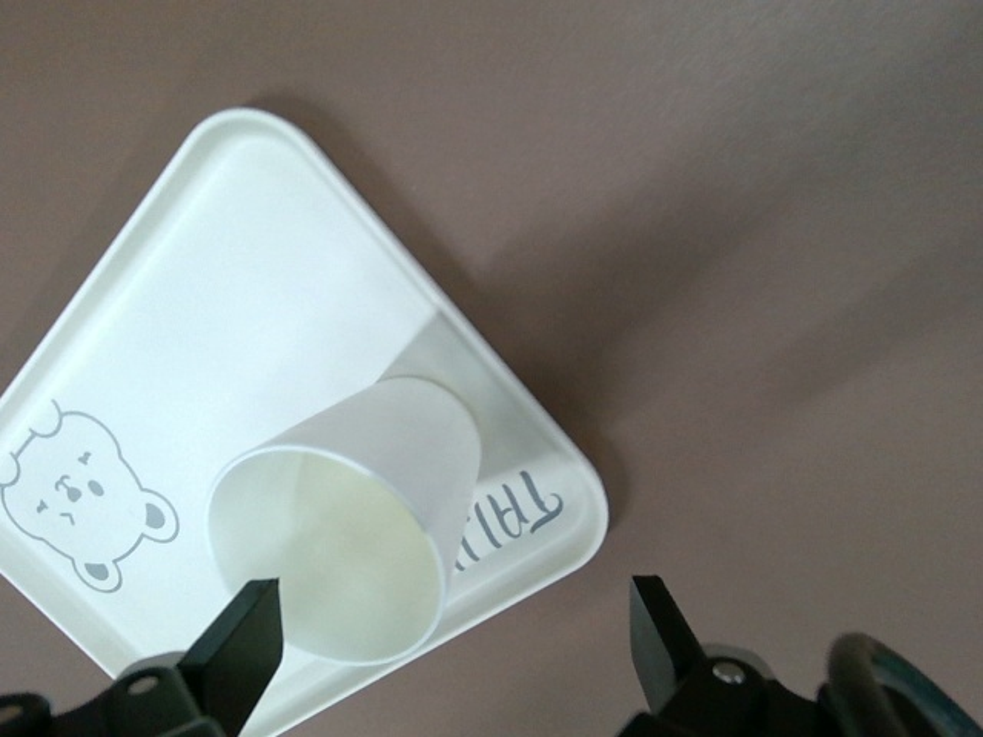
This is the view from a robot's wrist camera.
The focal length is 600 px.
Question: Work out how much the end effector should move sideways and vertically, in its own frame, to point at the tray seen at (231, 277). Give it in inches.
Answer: Go 3.8 inches to the left and 3.5 inches up.

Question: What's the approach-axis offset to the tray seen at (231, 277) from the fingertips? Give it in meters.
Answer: 0.088 meters in the pointing direction.

